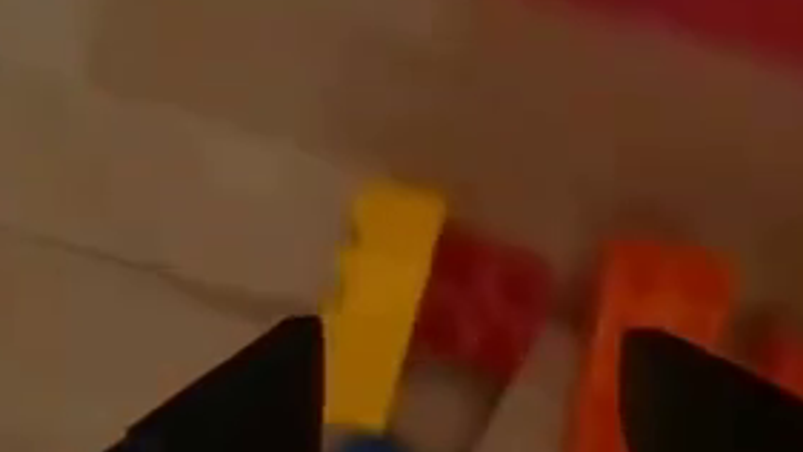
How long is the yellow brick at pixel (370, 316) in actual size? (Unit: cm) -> 6.6 centimetres
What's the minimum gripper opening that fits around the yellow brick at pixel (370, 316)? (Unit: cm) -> 2.3 centimetres
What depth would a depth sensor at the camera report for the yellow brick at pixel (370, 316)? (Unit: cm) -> 24.6 centimetres
